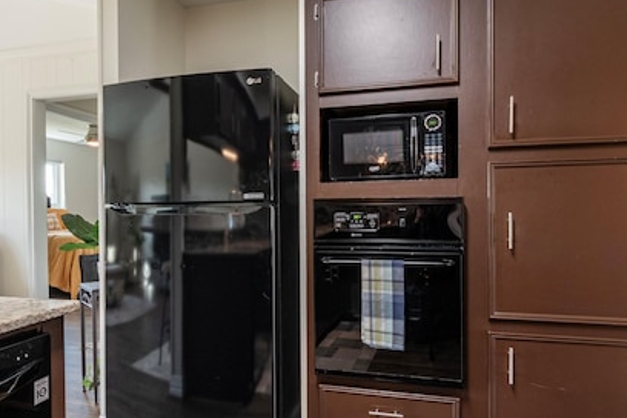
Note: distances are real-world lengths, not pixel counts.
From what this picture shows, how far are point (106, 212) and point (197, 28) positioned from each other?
1.54 meters

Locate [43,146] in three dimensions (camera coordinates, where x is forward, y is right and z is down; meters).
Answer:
(4.15, -2.55, -0.59)

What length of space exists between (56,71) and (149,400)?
3289 millimetres

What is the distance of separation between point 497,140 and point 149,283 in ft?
5.38

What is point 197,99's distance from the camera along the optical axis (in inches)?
78.1

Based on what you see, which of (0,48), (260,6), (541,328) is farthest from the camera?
(0,48)

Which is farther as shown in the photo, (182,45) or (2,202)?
(2,202)

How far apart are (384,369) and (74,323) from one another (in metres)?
4.05

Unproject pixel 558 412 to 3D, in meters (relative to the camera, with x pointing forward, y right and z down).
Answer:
(1.83, 0.97, 0.81)

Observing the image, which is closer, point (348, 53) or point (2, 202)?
point (348, 53)

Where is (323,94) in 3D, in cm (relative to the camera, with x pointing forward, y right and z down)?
(207, 4, -52)

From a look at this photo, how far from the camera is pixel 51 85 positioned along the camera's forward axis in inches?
158

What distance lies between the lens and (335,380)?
204cm

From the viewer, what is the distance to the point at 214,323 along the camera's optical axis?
198 centimetres

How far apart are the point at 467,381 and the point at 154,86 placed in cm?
188

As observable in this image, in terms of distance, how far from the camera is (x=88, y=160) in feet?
31.7

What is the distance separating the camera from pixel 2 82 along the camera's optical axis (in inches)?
163

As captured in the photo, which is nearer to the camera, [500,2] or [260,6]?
[500,2]

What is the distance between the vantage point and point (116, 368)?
2.13m

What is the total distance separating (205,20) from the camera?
3028 millimetres

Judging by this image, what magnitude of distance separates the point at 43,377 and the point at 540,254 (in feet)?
5.81

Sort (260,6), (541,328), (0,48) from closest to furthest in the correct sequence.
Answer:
1. (541,328)
2. (260,6)
3. (0,48)

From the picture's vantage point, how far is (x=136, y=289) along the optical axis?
2078 mm
